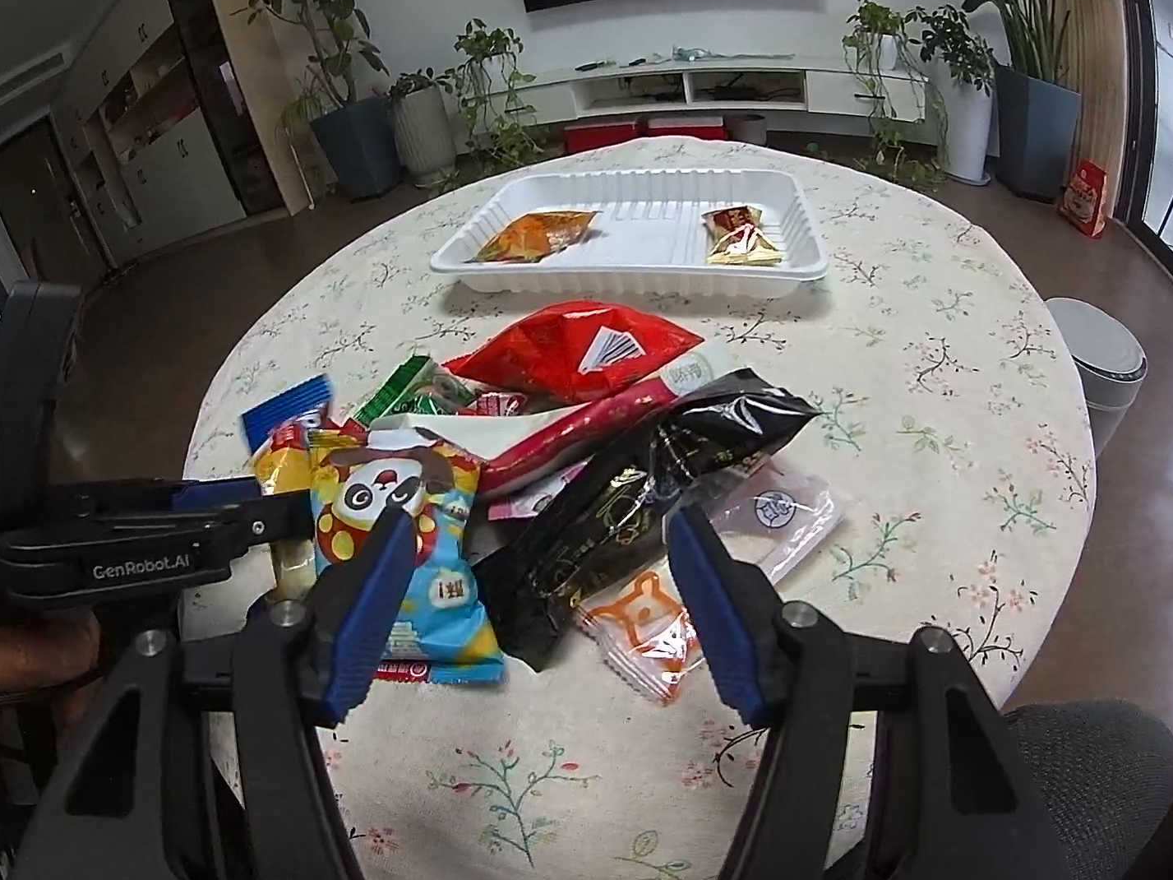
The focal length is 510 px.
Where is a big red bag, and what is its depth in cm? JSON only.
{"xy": [575, 352], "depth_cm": 22.3}
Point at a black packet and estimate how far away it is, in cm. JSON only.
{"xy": [602, 526], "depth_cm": 15.4}
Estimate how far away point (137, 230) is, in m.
3.418
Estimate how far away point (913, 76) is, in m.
1.287
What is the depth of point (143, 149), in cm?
281.5
